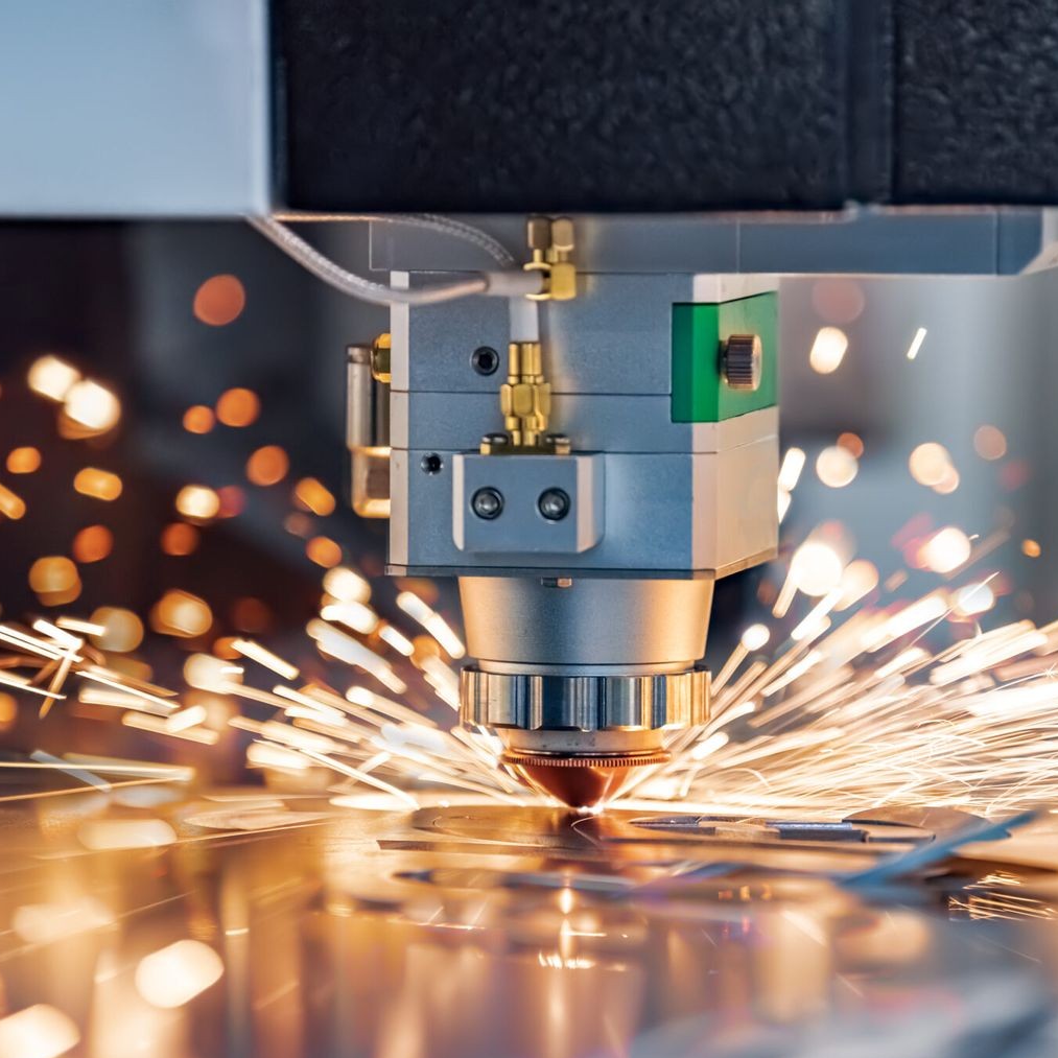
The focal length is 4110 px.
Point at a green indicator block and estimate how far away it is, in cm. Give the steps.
Position in the image: (704, 357)
Edge pixels: (695, 421), (743, 297)
Size in pixels = √((743 − 695)² + (421 − 297)²) = 133 px
True size ≈ 2.7 cm
Distance from the camera = focal length × true size ÷ size in pixels = 4110 × 2.7 ÷ 133 = 83.4 cm
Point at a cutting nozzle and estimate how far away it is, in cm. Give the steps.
Position in the image: (582, 772)
Edge pixels: (506, 765), (668, 756)
Size in pixels = √((668 − 506)² + (765 − 756)²) = 162 px
True size ≈ 3.5 cm
Distance from the camera = focal length × true size ÷ size in pixels = 4110 × 3.5 ÷ 162 = 88.8 cm
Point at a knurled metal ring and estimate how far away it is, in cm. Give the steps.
Position in the image: (584, 700)
Edge pixels: (462, 700), (706, 700)
Size in pixels = 706 − 462 = 244 px
True size ≈ 5.1 cm
Distance from the camera = focal length × true size ÷ size in pixels = 4110 × 5.1 ÷ 244 = 85.9 cm
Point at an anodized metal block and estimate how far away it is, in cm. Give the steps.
Position in the image: (527, 503)
Edge pixels: (453, 503), (601, 503)
Size in pixels = 601 − 453 = 148 px
True size ≈ 3.0 cm
Distance from the camera = focal length × true size ÷ size in pixels = 4110 × 3.0 ÷ 148 = 83.3 cm
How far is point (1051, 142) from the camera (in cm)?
75.7
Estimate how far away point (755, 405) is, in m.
0.860
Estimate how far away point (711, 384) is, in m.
0.838
